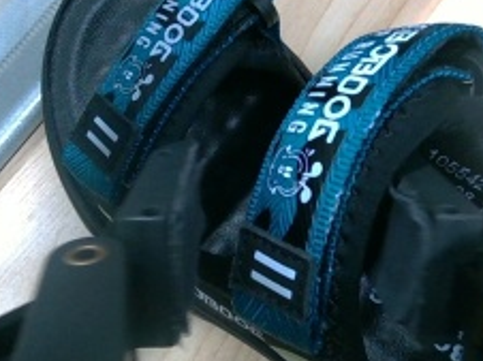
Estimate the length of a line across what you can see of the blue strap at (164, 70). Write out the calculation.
Actual size ~ 1.6 cm
Opposite edges: (131, 45), (187, 88)
Size in the image = sqrt((187 - 131)**2 + (88 - 45)**2) = 71 px
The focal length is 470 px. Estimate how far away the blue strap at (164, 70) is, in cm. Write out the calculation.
Depth = focal length * actual size / size in the image = 470 * 1.6 / 71 = 10.6 cm
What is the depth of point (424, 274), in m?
0.081
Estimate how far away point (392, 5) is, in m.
0.169
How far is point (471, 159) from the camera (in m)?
0.114
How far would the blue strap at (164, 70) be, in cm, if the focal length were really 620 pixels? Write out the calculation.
Depth = focal length * actual size / size in the image = 620 * 1.6 / 71 = 14.0 cm
